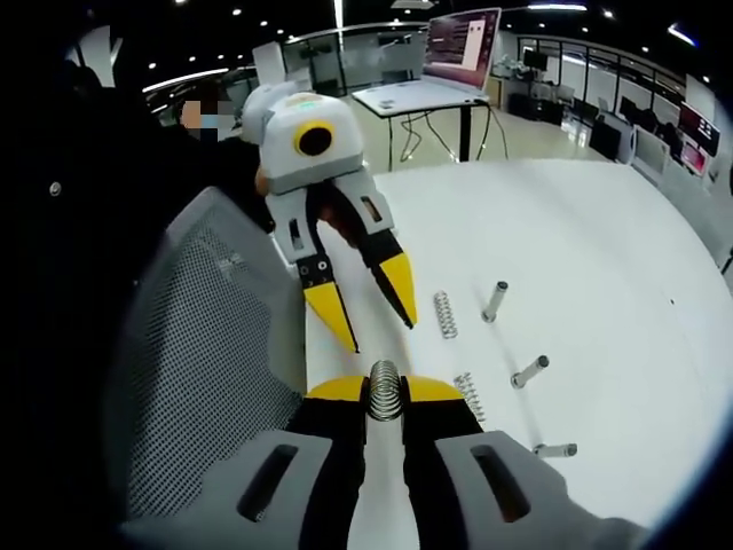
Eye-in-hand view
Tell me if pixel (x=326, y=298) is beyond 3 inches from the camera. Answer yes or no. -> yes
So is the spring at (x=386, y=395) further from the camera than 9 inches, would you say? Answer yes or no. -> no
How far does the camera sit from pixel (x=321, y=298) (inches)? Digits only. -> 6.1
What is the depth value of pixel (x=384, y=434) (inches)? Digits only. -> 7.2
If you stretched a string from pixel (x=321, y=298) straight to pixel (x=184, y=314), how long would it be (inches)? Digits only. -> 5.1
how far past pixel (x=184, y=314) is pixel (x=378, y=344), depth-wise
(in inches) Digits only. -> 3.5
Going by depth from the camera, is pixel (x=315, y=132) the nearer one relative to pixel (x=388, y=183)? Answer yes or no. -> yes
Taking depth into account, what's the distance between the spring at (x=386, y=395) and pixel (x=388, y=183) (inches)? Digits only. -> 16.9
